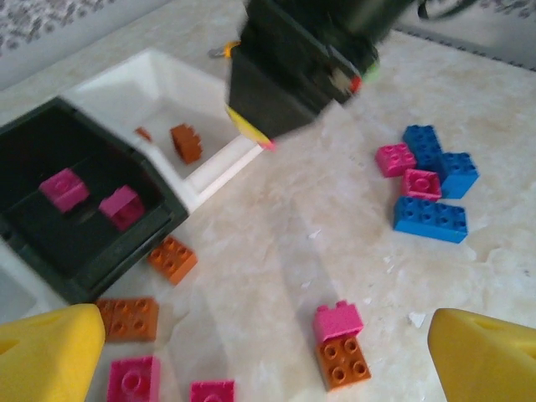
To tap the pink lego near (64, 188) on the edge farthest from the gripper, which edge should the gripper aim for, right or left as seen by the camera?
A) left
B) right
A
A tight bounding box around the magenta brick near (341, 322) must grow to also include the pink lego near (64, 188). Which side edge has to be pushed outward, the left or right one?
A) left
B) right
A
Suppose a check flags an error unless the magenta brick near (341, 322) sits left of the gripper from the camera's view. Would the check pass?
A) no
B) yes
A
